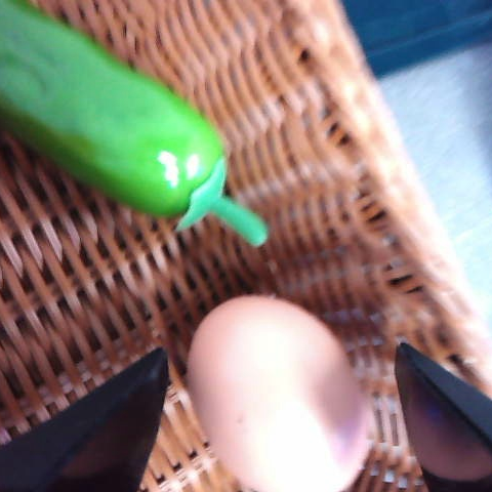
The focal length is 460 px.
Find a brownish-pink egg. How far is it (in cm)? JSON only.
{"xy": [276, 395], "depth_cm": 11.3}
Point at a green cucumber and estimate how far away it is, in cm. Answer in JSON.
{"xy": [82, 113], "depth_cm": 10.7}
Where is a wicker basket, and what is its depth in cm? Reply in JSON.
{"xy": [358, 154], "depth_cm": 11.5}
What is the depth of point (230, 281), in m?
0.150
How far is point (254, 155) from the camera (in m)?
0.132
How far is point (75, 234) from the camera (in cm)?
13.2
